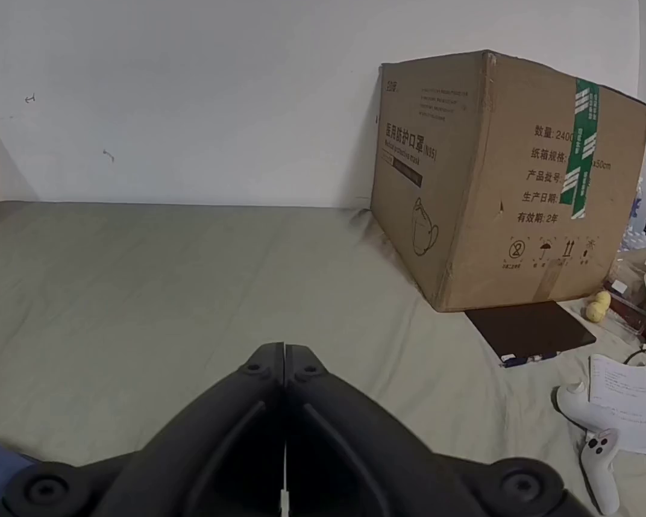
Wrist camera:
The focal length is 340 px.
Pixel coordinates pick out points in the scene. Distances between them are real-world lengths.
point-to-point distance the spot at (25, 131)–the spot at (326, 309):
124 cm
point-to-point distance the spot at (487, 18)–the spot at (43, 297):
154 cm
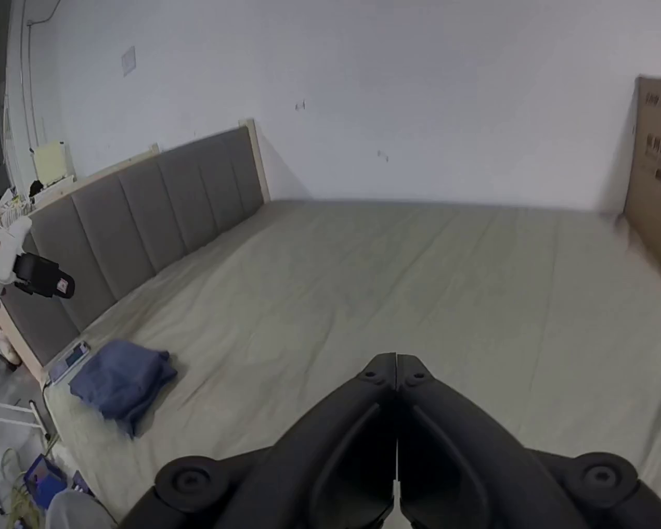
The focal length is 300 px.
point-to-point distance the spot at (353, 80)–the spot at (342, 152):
29 cm
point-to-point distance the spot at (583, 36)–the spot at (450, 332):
98 cm
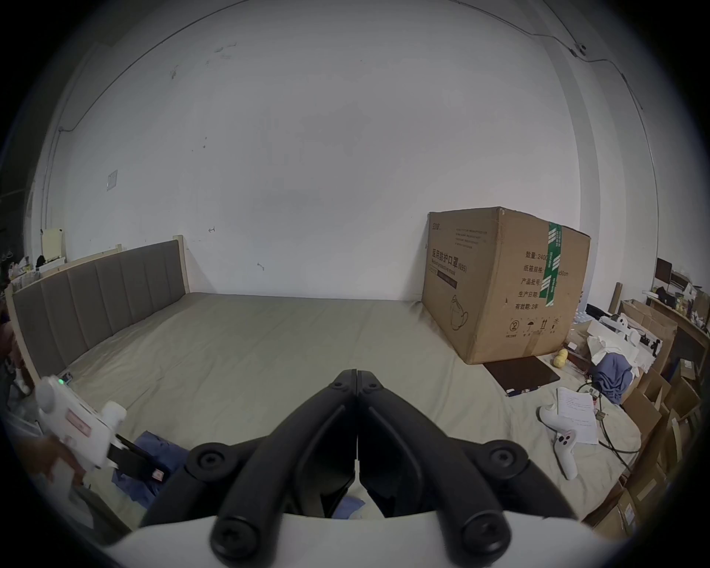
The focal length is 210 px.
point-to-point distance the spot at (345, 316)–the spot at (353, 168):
74 cm
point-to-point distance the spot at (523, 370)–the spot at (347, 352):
62 cm
